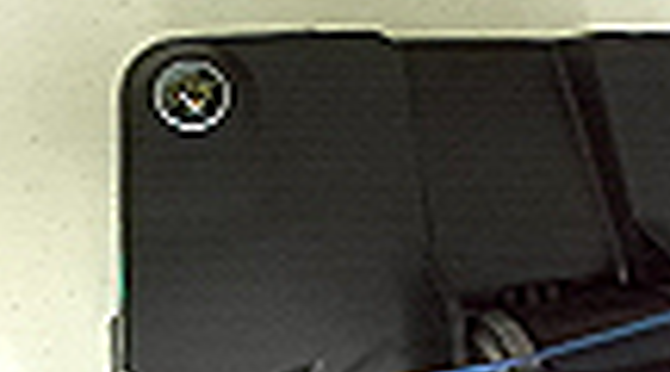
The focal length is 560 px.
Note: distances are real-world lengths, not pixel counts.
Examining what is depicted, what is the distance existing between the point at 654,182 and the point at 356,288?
28.7 centimetres

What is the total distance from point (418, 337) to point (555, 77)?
0.295 meters

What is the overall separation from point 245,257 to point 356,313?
92mm

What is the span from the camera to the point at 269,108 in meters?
0.450

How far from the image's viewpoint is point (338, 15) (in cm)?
76.5

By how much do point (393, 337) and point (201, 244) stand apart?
15.6 centimetres

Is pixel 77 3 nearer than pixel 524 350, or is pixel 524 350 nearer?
pixel 524 350

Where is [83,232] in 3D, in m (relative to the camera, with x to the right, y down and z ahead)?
(-0.286, 0.052, 0.689)

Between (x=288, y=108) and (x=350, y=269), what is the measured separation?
136 millimetres

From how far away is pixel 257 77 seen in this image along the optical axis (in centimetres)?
45.3

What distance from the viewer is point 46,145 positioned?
0.695 meters

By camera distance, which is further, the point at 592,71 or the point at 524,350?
the point at 592,71

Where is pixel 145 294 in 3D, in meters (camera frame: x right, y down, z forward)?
(-0.132, 0.076, 0.422)

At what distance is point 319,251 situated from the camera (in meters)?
0.434

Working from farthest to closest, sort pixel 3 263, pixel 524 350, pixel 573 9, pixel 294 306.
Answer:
pixel 573 9 > pixel 3 263 > pixel 294 306 > pixel 524 350

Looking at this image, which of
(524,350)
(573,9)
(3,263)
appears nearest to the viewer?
(524,350)

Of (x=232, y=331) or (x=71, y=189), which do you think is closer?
(x=232, y=331)

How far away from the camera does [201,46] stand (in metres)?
0.448

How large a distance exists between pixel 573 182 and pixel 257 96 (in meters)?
0.295

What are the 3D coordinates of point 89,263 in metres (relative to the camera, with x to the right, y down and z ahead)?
(-0.276, 0.087, 0.686)

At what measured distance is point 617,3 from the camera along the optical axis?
84.3 cm

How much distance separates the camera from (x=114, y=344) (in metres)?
0.433

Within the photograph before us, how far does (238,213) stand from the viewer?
436 mm
